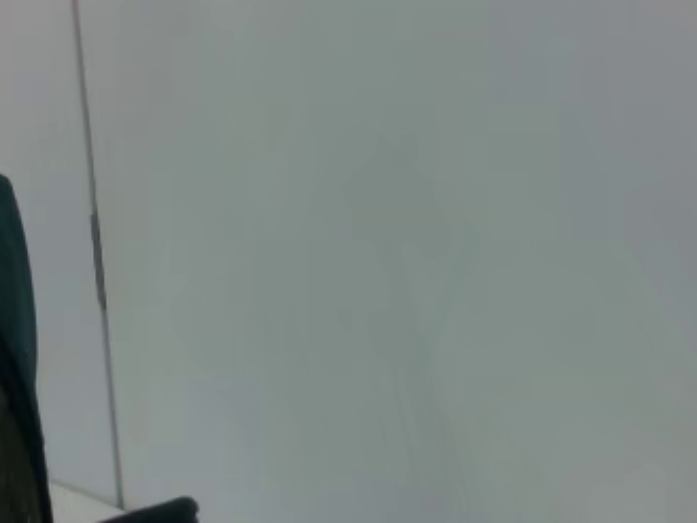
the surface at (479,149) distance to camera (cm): 41.1
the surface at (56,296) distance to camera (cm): 58.1
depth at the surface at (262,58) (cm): 46.9
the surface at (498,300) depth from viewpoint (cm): 41.8
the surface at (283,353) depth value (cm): 49.3
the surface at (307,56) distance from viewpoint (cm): 45.4
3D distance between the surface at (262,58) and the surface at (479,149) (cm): 10.0
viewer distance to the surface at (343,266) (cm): 46.2
